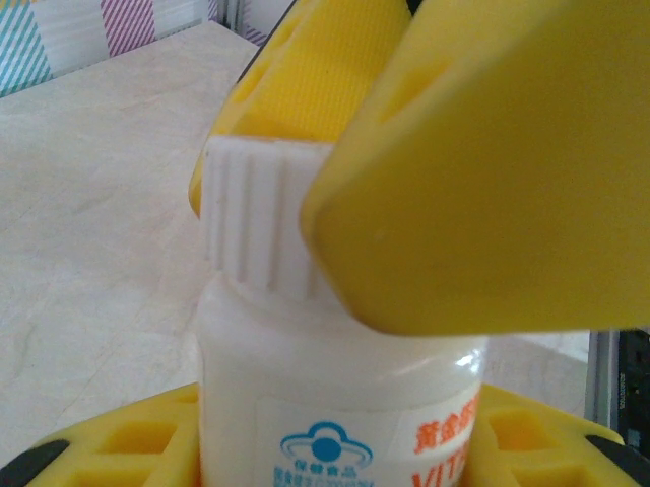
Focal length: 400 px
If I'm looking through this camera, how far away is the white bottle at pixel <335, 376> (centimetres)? About 4.8 centimeters
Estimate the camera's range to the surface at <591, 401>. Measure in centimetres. About 40.1 centimeters
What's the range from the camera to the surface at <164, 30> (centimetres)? About 61.4 centimeters
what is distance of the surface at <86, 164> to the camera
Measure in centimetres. About 41.9 centimeters
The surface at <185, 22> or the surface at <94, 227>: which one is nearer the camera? The surface at <94, 227>
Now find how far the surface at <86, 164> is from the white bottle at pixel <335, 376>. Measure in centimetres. About 45.7 centimeters
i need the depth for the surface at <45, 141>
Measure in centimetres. About 42.3 centimeters
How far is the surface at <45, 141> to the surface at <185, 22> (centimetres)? About 34.4 centimeters
